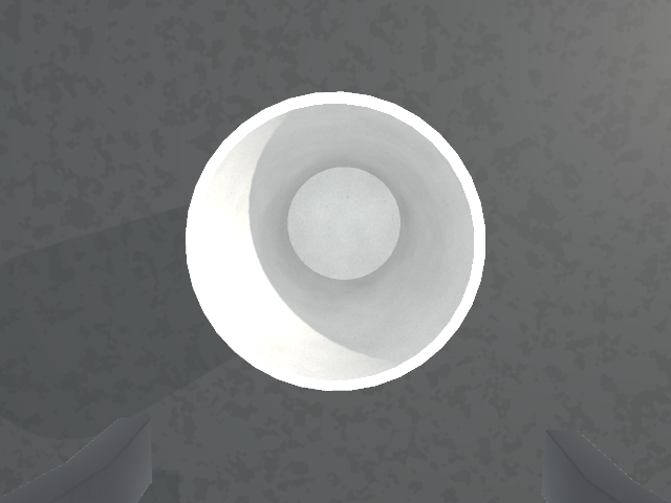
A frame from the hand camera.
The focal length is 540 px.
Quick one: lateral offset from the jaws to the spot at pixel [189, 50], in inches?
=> 3 in to the left.
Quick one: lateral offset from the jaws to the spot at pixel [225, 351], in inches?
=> 2 in to the left.
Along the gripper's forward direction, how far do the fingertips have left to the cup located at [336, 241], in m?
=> 0.11 m.
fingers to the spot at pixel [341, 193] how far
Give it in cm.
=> 13 cm.
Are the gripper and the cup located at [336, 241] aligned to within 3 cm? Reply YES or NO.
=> NO.
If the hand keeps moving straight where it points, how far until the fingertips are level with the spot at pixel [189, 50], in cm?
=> 12 cm.
